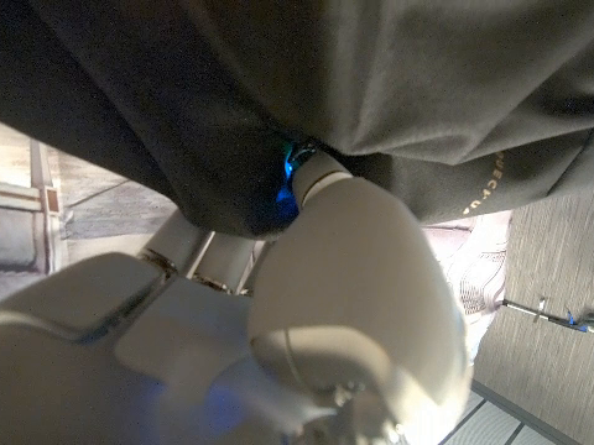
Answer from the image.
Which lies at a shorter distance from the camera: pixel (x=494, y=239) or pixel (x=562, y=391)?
Pixel (x=494, y=239)

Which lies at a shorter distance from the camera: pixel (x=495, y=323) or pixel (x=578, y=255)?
Pixel (x=578, y=255)

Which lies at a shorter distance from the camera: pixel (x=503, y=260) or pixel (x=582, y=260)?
Pixel (x=503, y=260)

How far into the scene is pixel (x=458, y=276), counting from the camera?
~0.77 m

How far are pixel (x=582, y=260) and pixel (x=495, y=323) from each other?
~0.62 m

